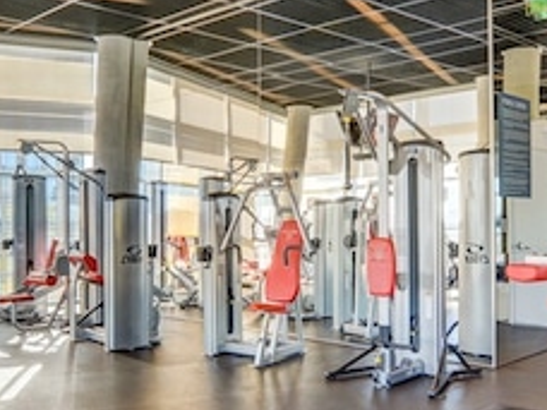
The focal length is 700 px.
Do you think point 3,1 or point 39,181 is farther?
point 39,181

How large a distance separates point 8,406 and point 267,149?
213 inches

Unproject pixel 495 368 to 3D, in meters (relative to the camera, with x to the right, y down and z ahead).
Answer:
(1.88, 1.39, 5.98)

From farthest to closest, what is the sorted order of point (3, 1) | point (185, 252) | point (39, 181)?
point (185, 252) > point (39, 181) > point (3, 1)

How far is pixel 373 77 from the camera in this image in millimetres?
10601

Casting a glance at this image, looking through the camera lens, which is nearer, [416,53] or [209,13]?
[209,13]

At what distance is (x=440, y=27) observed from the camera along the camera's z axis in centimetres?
832

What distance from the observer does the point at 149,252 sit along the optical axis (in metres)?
6.99

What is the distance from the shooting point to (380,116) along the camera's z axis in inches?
217

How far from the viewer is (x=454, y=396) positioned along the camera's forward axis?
504 cm

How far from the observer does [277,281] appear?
617 centimetres

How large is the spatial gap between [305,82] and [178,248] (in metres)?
3.25

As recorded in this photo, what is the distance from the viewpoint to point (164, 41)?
8566 mm

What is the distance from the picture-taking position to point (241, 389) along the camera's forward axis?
523 centimetres

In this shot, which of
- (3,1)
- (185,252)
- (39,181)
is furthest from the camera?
(185,252)

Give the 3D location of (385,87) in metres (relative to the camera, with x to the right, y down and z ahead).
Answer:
(1.76, -1.86, 11.17)

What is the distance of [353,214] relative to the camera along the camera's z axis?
796 centimetres

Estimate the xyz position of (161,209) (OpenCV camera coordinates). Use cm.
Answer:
(-169, 8, 1052)

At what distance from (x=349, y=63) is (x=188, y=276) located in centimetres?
399

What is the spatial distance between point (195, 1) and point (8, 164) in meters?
3.89

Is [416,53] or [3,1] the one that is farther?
[416,53]

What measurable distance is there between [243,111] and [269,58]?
77.9 inches

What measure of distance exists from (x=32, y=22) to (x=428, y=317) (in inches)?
218
